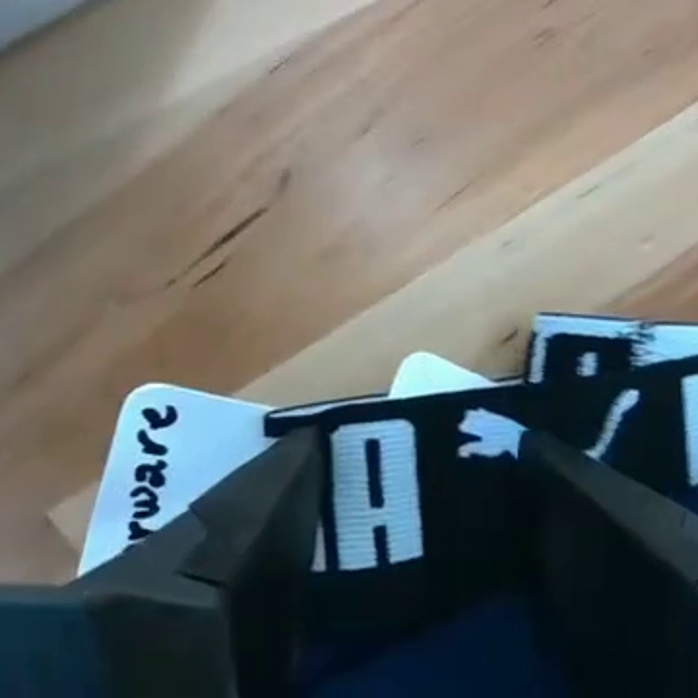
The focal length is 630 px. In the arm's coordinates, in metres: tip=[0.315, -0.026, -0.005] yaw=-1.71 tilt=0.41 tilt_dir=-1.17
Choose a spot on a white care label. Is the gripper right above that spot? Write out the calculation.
White care label: pixel (159, 475)
Going straight down, the gripper lands at: (425, 464)
Error right in the picture ≈ -0.044 m
Error up in the picture ≈ 0.002 m
Picture right, in the arm's axes = (cos(yaw), sin(yaw)) = (cos(-1.71), sin(-1.71)) = (-0.139, -0.990)
Picture up, in the arm's axes = (-sin(yaw), cos(yaw)) = (0.990, -0.139)
Move = error right · picture right + error up · picture up = -0.044 · (-0.139, -0.990) + 0.002 · (0.990, -0.139) = (0.008, 0.043) m
Goal = tip + move = (0.315, -0.026) + (0.008, 0.043) = (0.323, 0.017) m
Length of the move = √(0.008² + 0.043²) = 0.044 m
Lined up (within 0.02 m)? 0.044 ≥ 0.02, so no
